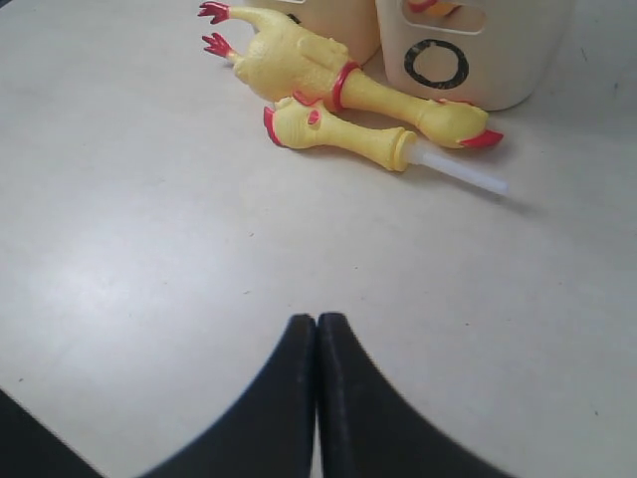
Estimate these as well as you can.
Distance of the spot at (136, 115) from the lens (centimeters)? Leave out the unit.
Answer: 60.1
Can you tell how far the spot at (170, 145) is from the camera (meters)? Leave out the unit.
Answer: 0.554
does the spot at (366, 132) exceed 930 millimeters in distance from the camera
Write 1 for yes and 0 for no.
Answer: 0
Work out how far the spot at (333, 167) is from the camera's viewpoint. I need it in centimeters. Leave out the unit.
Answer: 48.8
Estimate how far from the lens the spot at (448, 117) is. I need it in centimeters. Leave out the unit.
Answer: 45.7
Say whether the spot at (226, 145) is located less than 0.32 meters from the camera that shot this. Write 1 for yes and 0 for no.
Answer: 0
